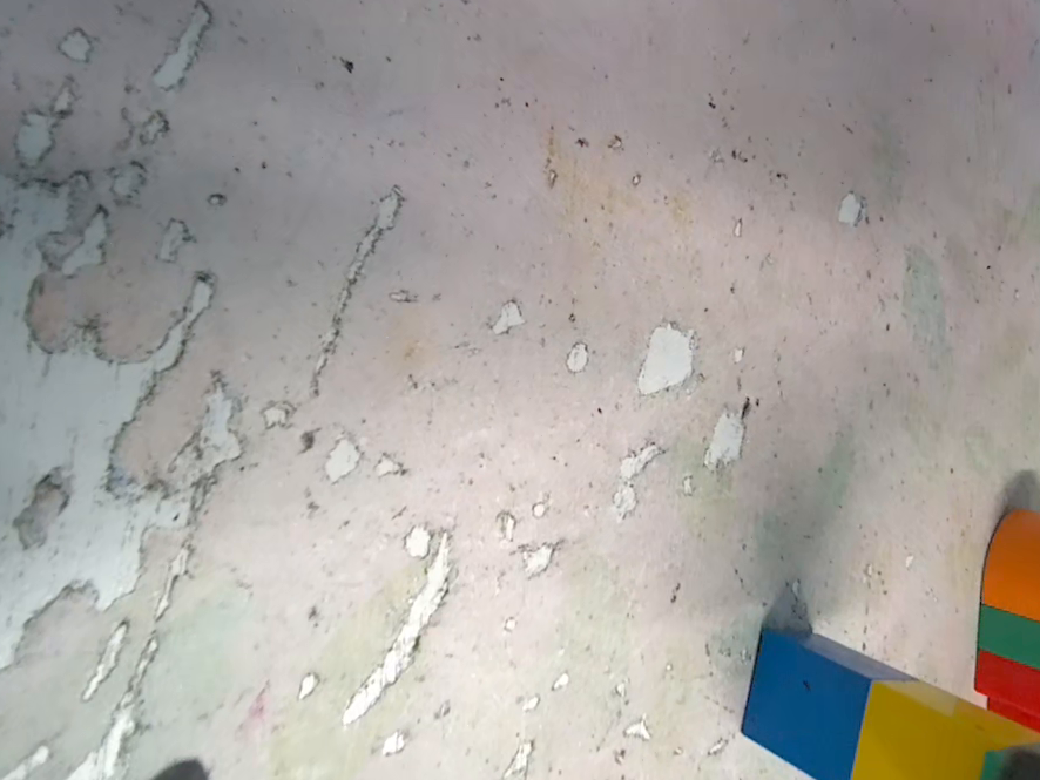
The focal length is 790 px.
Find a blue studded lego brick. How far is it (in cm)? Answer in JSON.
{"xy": [811, 678], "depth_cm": 23.9}
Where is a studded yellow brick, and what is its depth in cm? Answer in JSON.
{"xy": [929, 737], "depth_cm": 21.2}
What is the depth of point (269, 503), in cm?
15.2
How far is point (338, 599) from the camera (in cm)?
16.2
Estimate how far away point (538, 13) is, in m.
0.187
